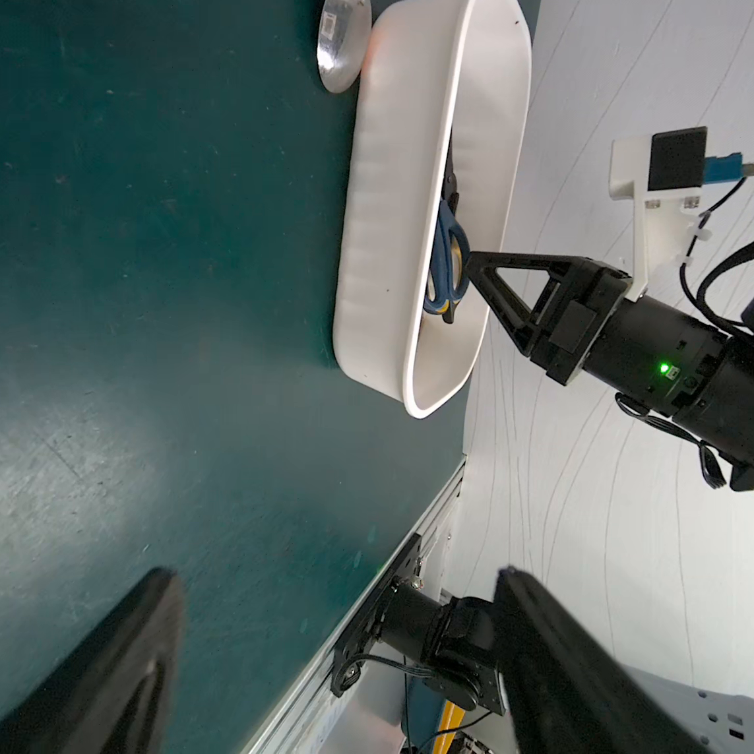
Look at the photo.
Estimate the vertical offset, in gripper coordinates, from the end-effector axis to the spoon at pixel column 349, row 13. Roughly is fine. It's 5 in up.
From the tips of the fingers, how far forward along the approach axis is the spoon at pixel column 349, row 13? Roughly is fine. I'd say 8 in.
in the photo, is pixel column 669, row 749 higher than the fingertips No.
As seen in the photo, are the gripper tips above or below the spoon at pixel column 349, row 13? The gripper tips appear below the spoon at pixel column 349, row 13 in the photo.
